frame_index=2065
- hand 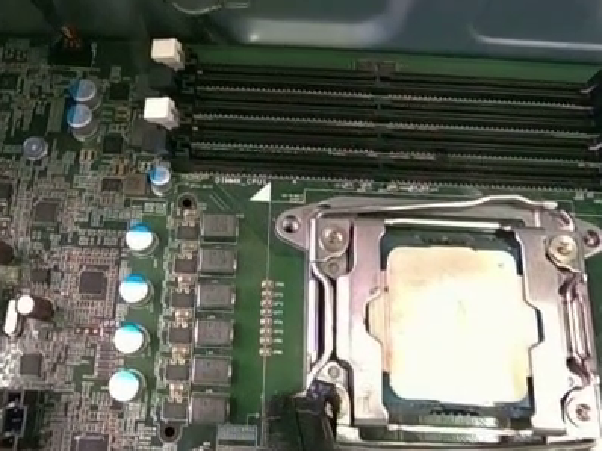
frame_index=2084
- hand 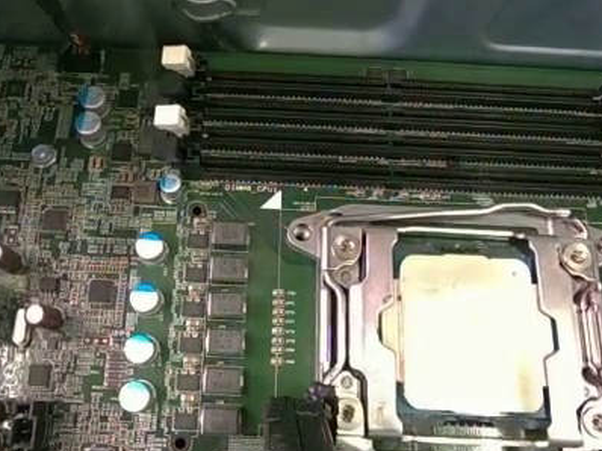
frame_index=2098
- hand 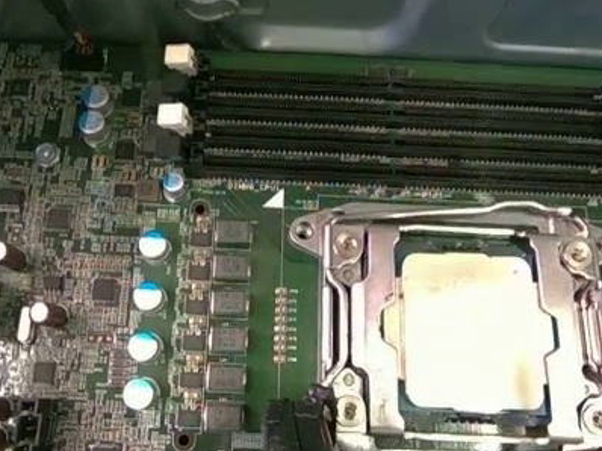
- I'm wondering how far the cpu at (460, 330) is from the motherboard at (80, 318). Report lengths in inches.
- 4 inches.
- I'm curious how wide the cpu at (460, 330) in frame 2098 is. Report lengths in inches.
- 2 inches.
